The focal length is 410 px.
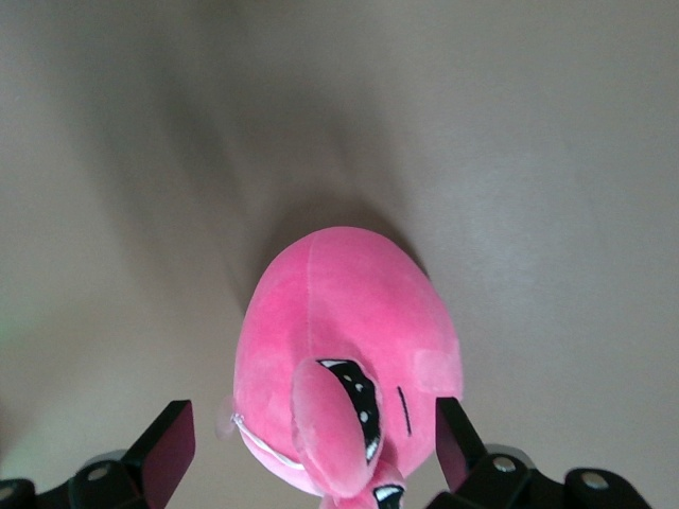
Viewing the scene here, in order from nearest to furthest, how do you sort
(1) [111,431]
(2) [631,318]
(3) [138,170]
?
(2) [631,318] < (3) [138,170] < (1) [111,431]

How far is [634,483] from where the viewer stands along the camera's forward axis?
13.77 inches

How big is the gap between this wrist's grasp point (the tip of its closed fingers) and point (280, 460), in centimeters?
9.4

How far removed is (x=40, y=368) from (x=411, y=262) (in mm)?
406

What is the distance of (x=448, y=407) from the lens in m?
0.138

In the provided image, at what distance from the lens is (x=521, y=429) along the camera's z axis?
35.6cm

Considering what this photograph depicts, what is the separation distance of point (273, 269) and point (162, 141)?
166 mm

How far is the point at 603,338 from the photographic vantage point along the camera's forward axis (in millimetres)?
326

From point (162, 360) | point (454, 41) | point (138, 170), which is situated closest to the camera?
point (454, 41)

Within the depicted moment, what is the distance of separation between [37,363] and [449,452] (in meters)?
0.463

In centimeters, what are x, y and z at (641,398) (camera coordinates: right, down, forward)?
(24.4, 11.6, 33.2)

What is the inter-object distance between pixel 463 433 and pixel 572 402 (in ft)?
0.921

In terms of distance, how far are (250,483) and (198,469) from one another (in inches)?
2.25

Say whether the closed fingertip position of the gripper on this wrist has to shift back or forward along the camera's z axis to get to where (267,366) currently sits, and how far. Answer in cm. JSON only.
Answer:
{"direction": "forward", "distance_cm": 7.3}

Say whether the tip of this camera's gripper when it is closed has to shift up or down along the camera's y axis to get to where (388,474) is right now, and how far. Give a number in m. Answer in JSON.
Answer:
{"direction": "down", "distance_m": 0.053}

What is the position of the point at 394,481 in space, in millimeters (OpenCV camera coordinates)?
(27, 116, 210)

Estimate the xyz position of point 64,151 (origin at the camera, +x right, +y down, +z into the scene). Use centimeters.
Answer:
(-24.7, -9.4, 36.2)

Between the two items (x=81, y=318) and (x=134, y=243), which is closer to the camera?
(x=134, y=243)

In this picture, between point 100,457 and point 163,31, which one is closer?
point 163,31

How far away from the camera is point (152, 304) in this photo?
386 millimetres

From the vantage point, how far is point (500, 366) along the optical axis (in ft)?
1.132

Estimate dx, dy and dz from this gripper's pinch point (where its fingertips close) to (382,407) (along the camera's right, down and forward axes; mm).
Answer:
(32, 20, 53)

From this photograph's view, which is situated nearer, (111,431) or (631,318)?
(631,318)

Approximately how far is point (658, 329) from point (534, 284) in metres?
0.101

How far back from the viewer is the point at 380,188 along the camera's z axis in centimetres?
32.6

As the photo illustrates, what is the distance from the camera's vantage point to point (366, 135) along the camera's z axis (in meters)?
0.318

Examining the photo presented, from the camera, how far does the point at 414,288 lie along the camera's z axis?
26.3cm
